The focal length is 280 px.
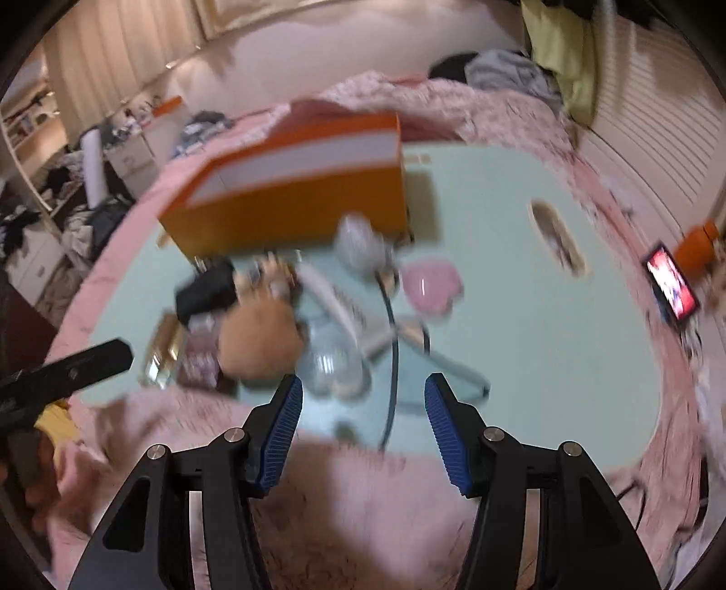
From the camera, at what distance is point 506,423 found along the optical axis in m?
0.135

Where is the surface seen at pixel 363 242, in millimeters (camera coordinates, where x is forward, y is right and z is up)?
(196, 0, 47)

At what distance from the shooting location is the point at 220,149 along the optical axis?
0.979 m

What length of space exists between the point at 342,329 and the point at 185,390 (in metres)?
0.123

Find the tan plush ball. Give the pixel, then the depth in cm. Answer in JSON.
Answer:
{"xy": [258, 342], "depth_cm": 15.9}

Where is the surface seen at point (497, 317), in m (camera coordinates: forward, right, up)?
(0.175, 0.091, -0.006)

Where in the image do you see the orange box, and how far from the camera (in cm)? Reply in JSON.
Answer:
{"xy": [290, 191], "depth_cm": 19.5}

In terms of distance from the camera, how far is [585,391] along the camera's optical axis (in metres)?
0.131

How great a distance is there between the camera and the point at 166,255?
1.014 ft

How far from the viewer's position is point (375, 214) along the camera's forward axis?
0.696 ft

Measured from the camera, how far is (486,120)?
60.0 centimetres

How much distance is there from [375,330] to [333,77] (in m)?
1.427

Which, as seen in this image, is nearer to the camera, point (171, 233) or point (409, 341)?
point (409, 341)

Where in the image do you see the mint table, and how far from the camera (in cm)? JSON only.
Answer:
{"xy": [521, 317], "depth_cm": 17.1}

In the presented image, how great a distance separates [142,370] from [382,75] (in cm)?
130.1

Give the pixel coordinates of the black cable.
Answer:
(394,361)

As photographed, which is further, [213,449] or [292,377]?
[292,377]

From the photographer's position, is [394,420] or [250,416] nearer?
[250,416]

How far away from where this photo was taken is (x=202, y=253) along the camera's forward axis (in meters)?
0.259

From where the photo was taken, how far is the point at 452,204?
0.250 meters

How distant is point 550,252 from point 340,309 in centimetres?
18.3
